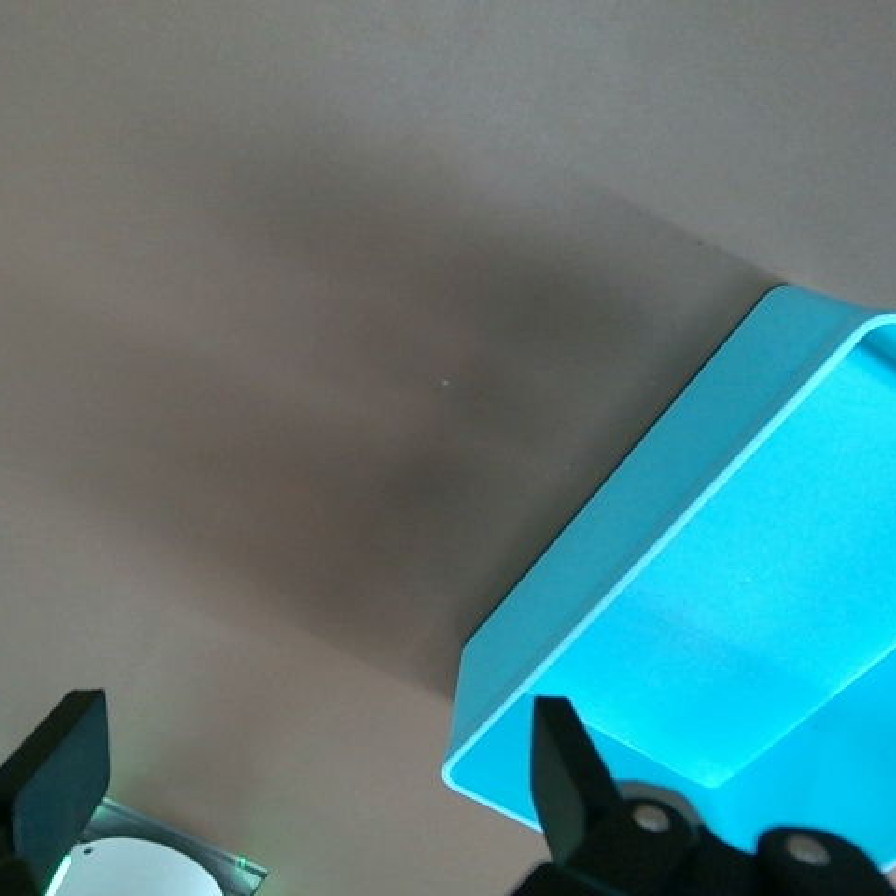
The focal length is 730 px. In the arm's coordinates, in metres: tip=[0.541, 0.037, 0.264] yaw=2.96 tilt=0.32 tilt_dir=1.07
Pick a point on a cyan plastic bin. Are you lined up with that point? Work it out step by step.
Cyan plastic bin: at (745, 615)
Where the gripper would land: (399, 361)
Error right in the picture ≈ 0.220 m
Error up in the picture ≈ -0.160 m
Picture right, in the arm's axes = (cos(yaw), sin(yaw)) = (cos(2.96), sin(2.96)) = (-0.984, 0.181)
Picture up, in the arm's axes = (-sin(yaw), cos(yaw)) = (-0.181, -0.984)
Move = error right · picture right + error up · picture up = 0.220 · (-0.984, 0.181) + (-0.160) · (-0.181, -0.984) = (-0.188, 0.197) m
Target = tip + move = (0.541, 0.037) + (-0.188, 0.197) = (0.353, 0.234) m
Length of the move = √((-0.188)² + 0.197²) = 0.272 m
Lined up (within 0.02 m)? 0.272 ≥ 0.02, so no
